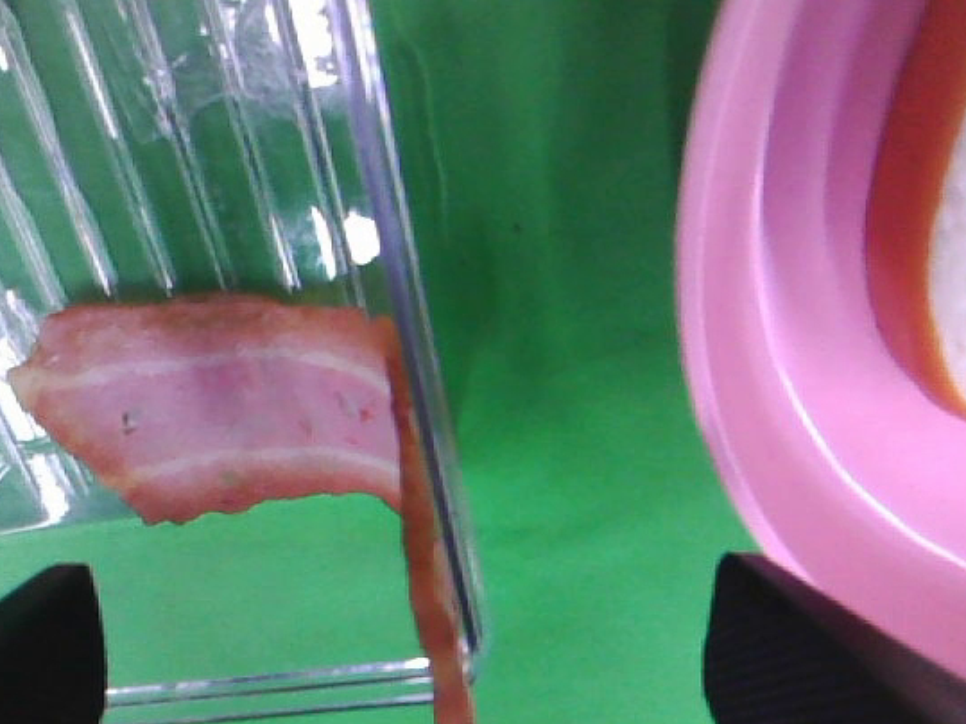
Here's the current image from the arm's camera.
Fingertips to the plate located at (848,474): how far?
About 0.091 meters.
